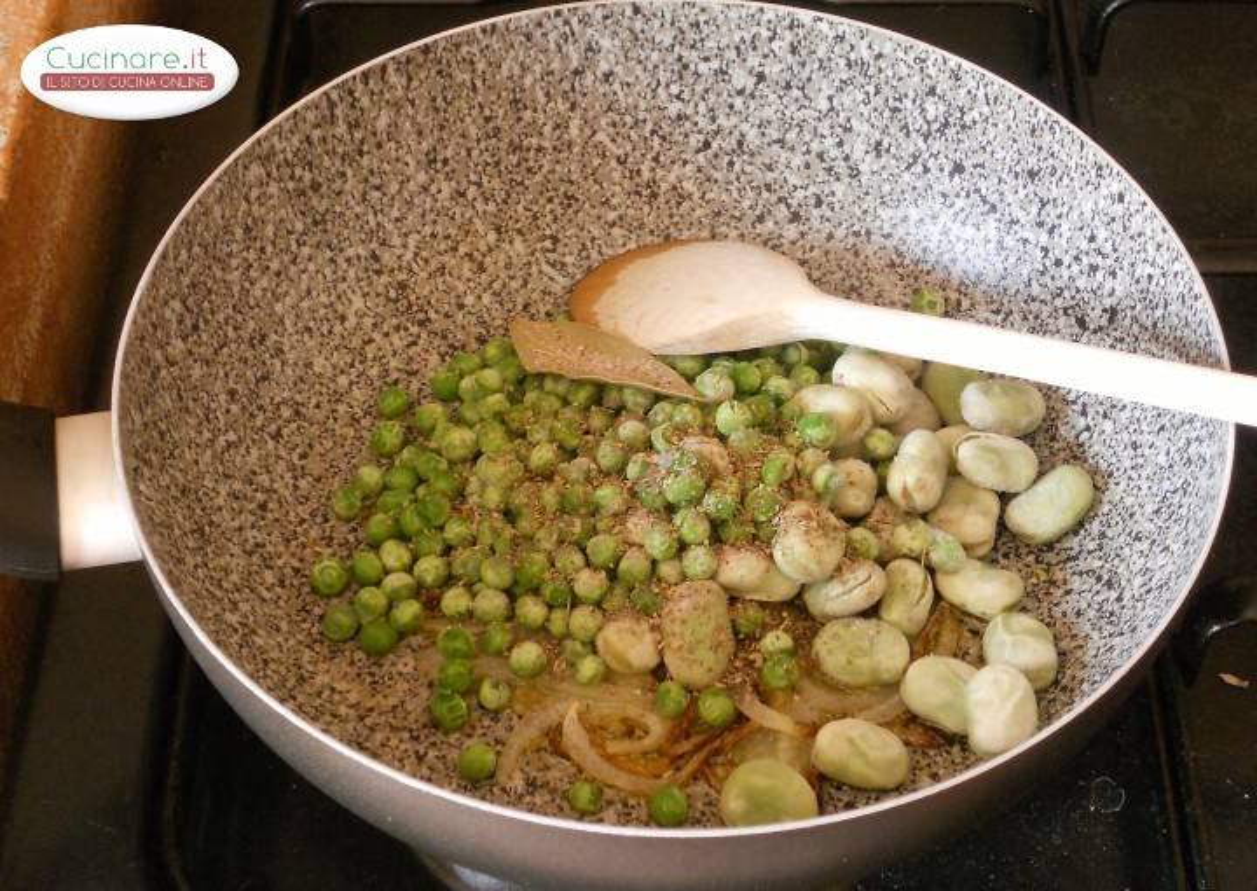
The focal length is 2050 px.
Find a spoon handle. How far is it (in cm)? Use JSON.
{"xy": [1034, 357], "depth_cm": 48.6}
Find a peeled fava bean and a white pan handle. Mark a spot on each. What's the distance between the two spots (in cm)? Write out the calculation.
Peeled fava bean: at (697, 633), depth ≈ 47.8 cm
White pan handle: at (91, 495), depth ≈ 43.5 cm
Difference across the image ≈ 13.4 cm
Depth difference = 47.8 − 43.5 = 4.3 cm
Total distance = √(difference across the image² + depth difference²) = √(13.4² + 4.3²) = 14.1 cm
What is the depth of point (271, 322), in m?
0.523
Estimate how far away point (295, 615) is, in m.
0.496
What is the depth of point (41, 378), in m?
0.529
